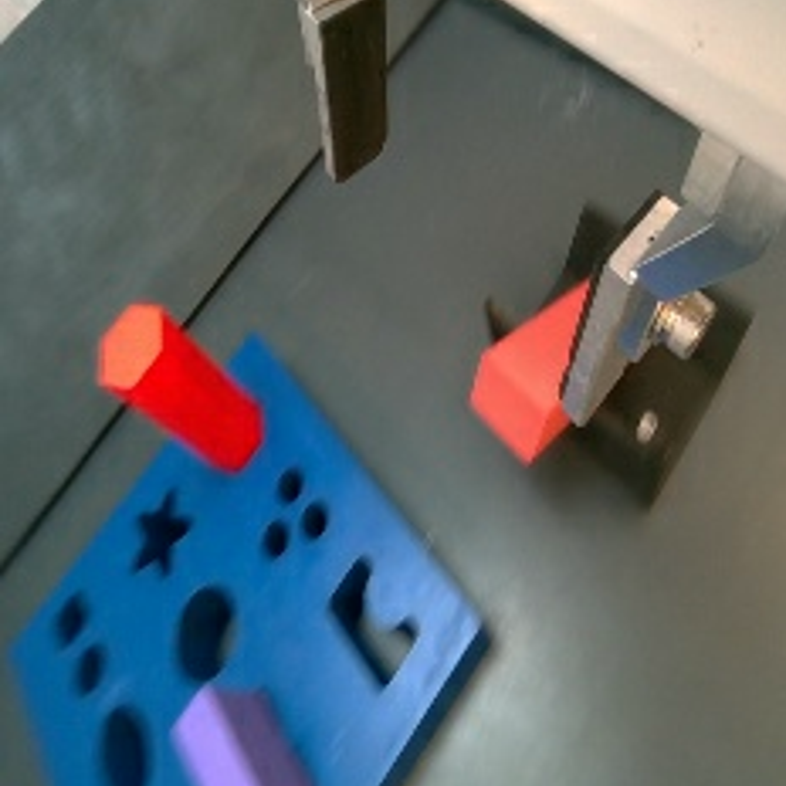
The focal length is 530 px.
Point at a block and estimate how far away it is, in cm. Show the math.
Position in the image: (225, 740)
Edge pixels: (174, 738), (282, 738)
Apparent size = 282 − 174 = 108 px
True size ≈ 5.5 cm
Depth = focal length × true size / apparent size = 530 × 5.5 / 108 = 27.0 cm
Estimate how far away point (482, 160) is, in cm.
45.9
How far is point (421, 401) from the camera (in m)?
0.395
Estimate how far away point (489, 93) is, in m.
0.484
